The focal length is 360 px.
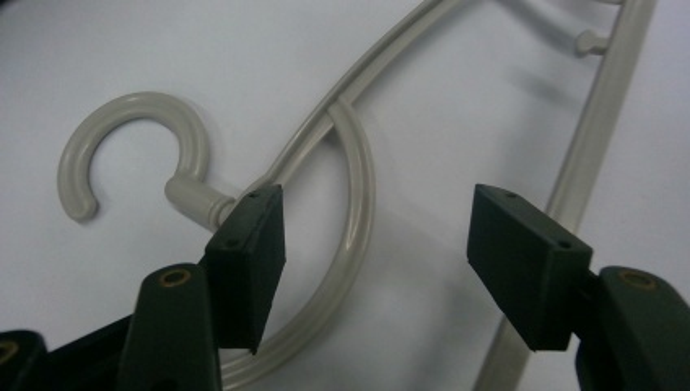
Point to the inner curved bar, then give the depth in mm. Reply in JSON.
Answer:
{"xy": [358, 212], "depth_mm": 136}

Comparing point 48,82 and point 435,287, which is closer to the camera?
point 435,287

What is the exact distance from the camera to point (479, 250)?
9.3 cm

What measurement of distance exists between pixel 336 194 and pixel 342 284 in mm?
36

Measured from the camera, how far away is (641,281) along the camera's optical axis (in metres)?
0.065

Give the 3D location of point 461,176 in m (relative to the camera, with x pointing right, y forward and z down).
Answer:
(0.048, 0.144, -0.007)

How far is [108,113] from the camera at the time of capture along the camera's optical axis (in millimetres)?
154

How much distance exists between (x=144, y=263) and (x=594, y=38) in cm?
20.6

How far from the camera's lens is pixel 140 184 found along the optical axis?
14.8 cm

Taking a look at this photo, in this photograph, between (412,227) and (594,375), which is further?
(412,227)

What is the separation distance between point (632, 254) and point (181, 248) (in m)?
0.176

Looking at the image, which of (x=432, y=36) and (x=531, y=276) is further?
(x=432, y=36)

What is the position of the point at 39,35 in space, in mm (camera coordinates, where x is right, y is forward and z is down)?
(-143, 165, -75)

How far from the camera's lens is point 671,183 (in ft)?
0.462

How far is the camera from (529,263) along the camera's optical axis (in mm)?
73

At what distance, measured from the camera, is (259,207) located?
8.5 centimetres

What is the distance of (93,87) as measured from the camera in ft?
0.521

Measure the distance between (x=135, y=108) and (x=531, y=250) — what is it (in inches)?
6.32
